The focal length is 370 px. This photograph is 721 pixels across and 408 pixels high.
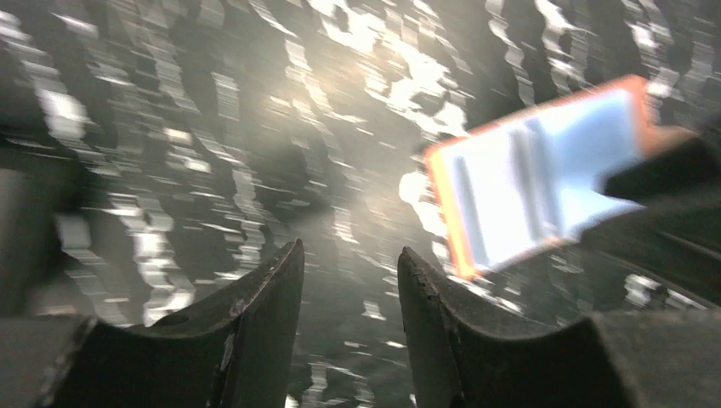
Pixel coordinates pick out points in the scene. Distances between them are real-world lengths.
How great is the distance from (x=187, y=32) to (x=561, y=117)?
0.824 feet

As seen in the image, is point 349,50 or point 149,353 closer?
point 149,353

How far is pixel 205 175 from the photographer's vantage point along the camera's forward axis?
9.50 inches

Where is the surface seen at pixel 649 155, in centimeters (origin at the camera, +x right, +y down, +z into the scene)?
(16.3, -2.9, 20.0)

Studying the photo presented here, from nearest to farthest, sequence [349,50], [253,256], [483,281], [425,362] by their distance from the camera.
[425,362] → [349,50] → [253,256] → [483,281]

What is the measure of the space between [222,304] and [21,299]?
0.224 m

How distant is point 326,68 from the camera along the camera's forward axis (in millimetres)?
237

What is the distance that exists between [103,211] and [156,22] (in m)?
0.124

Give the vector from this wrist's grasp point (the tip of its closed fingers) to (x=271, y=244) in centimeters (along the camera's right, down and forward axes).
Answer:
(-5.5, 0.8, 10.8)

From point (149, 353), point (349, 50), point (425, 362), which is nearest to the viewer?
point (149, 353)

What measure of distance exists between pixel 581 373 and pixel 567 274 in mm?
303

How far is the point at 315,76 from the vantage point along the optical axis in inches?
9.34

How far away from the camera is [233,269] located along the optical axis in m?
0.258

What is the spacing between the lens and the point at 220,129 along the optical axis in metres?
0.237

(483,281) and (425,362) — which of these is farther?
(483,281)

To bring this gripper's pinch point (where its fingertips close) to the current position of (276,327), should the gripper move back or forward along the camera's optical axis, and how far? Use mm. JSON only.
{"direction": "back", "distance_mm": 49}

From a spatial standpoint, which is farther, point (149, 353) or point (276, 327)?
point (276, 327)

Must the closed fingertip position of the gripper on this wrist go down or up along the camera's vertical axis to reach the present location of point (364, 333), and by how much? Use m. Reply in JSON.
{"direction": "down", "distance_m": 0.079}

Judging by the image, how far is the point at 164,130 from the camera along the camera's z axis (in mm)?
232

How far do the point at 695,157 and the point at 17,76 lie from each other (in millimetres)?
380

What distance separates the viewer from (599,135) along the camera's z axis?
25.3cm

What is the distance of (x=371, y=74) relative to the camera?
242 millimetres

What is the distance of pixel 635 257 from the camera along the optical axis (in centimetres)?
17.0

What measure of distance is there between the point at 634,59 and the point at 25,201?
0.423 meters

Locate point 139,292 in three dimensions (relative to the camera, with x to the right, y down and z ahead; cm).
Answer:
(-14.8, 5.9, 25.2)

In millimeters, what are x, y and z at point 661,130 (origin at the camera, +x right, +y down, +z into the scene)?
(236, -59, 279)

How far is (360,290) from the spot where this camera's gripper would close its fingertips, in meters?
0.132
